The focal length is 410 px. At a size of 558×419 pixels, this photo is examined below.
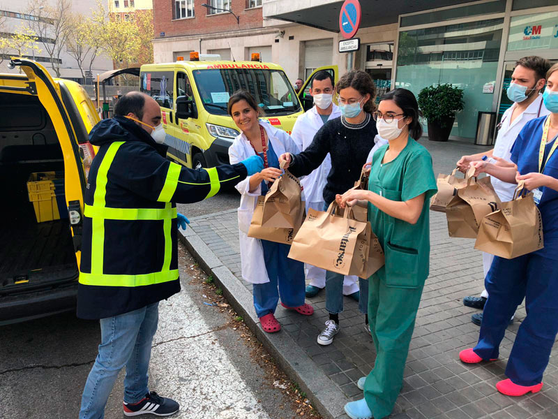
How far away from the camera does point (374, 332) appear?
2531 mm

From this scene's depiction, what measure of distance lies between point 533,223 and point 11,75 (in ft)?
13.6

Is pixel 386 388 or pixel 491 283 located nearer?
pixel 386 388

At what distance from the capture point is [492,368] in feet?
9.37

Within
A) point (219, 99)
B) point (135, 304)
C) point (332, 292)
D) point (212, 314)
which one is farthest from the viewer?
point (219, 99)

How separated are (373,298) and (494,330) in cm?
101

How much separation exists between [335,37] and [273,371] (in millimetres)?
17662

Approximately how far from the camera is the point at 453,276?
4320 mm

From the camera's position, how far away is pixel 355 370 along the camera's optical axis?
2.85 m

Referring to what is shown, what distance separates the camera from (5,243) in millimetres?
4227

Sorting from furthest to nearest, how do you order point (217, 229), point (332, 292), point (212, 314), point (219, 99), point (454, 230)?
point (219, 99) > point (217, 229) > point (212, 314) > point (332, 292) > point (454, 230)

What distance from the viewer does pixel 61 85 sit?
131 inches

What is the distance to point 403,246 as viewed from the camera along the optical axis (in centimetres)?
222

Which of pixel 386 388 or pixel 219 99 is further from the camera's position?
pixel 219 99

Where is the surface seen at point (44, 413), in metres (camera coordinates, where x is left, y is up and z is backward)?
(1.50, -1.31, -2.65)

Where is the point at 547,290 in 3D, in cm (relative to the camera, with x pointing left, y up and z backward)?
(-156, -47, -239)

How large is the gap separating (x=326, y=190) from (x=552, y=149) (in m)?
1.51

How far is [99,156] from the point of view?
6.97 ft

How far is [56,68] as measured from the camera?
44188 mm

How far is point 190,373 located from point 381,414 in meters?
1.45

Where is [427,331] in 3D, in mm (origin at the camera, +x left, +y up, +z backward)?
(-1196, -978, -3311)

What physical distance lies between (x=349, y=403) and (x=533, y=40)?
11.7 meters

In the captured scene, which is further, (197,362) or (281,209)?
(197,362)
